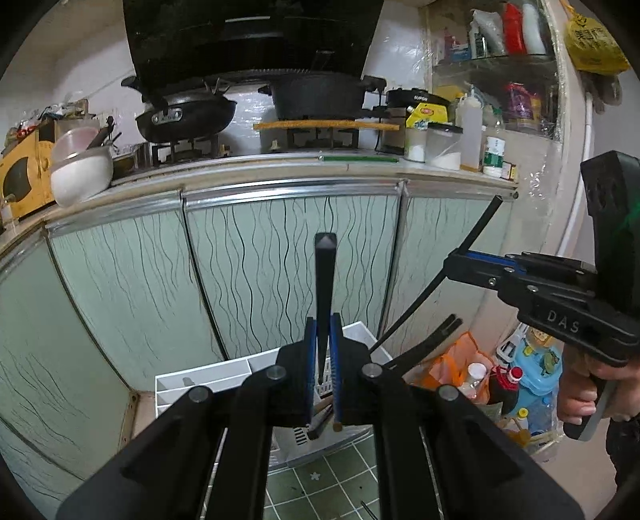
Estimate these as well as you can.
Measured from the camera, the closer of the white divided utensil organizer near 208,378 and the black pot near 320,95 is the white divided utensil organizer.
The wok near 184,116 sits 46.8cm from the camera.
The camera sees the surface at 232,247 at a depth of 47.9cm.
